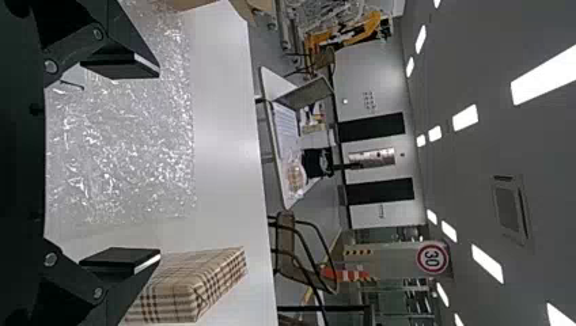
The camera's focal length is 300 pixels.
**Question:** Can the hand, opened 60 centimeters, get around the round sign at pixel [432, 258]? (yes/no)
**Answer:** Yes

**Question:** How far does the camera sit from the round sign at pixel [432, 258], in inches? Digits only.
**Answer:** 177.5

